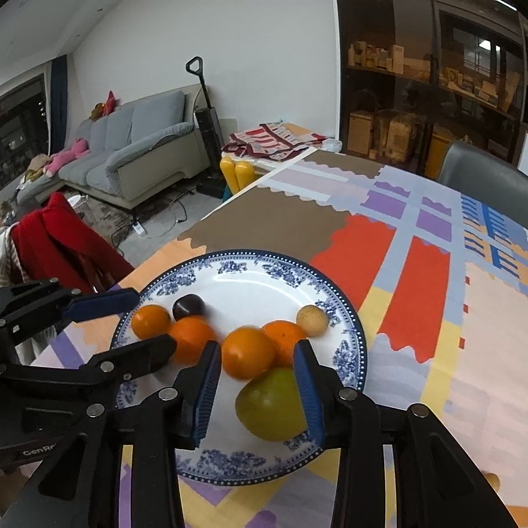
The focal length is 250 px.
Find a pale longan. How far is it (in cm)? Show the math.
Pixel: (311, 320)
Opposite edges: (302, 307), (323, 334)
Size in pixels = sqrt((323 - 302)**2 + (334 - 307)**2) = 34 px
Real size ~ 2.8 cm
Depth = focal length * real size / size in pixels = 250 * 2.8 / 34 = 20.6 cm
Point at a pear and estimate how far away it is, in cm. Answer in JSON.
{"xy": [272, 404], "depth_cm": 12.8}
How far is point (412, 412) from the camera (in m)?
0.062
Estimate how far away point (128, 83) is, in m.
1.862
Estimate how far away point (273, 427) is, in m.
0.127
